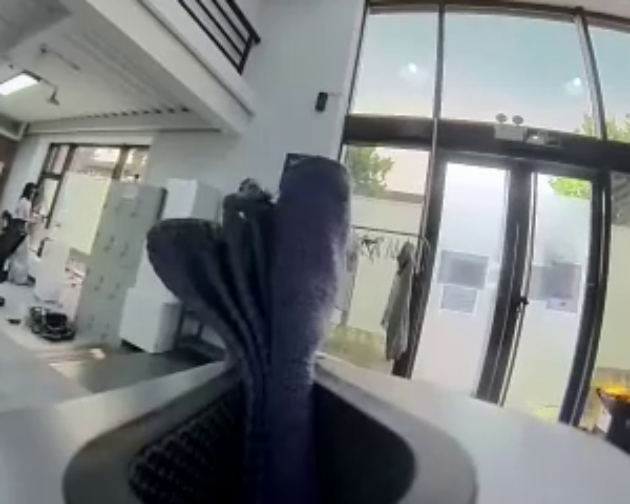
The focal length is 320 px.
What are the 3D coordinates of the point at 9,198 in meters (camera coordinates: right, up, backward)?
(-5.779, 0.854, -4.436)

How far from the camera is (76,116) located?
400.0cm

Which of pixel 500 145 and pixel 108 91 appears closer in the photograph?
pixel 500 145

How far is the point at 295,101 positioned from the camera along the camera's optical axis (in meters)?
2.996

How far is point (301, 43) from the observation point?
3.065 m

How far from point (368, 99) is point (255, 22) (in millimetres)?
1794

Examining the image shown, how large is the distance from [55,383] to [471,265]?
283.2 cm

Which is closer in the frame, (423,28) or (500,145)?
(500,145)

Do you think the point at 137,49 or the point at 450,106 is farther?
the point at 450,106

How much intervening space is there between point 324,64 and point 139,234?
8.442 ft

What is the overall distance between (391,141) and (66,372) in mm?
3269

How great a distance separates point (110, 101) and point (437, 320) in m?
4.508

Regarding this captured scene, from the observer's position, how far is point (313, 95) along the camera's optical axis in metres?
2.941

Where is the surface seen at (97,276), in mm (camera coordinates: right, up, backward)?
(-2319, -315, -2992)

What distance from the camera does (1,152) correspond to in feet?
13.825

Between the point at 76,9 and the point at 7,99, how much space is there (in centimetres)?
430.2

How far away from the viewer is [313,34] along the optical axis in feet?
9.963

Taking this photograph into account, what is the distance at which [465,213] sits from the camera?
8.863ft

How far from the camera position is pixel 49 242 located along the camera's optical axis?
3564mm

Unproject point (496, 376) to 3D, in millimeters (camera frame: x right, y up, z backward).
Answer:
(1525, -1068, -2488)

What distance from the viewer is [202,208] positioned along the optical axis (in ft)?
9.412

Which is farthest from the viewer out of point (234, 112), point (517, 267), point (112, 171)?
point (112, 171)

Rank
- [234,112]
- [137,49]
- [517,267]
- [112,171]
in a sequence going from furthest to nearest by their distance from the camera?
[112,171], [234,112], [517,267], [137,49]
